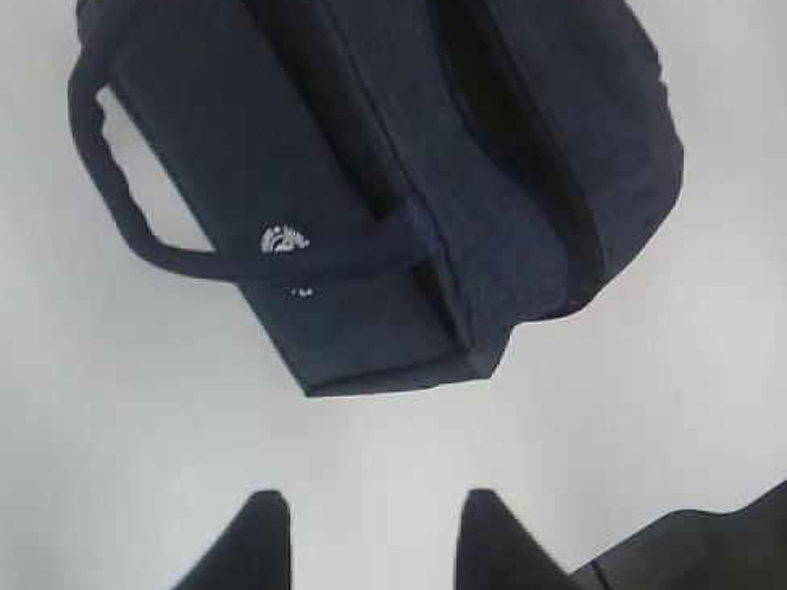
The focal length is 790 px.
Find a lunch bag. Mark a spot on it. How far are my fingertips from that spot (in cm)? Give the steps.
Where the fingertips would meet: pixel (379, 572), depth ≈ 12.0 cm
Lunch bag: pixel (329, 173), depth ≈ 30.1 cm
Ahead = object depth - fingertip depth = 30.1 - 12.0 = 18.1 cm
Right of the fingertips ≈ -1.5 cm
Down from the fingertips ≈ -9.8 cm
Straight-line distance = √(ahead² + right² + down²) = √(18.1² + (-1.5)² + (-9.8)²) = 20.6 cm
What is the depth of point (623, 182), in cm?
29.1
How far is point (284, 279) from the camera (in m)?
0.265
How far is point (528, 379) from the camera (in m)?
0.480
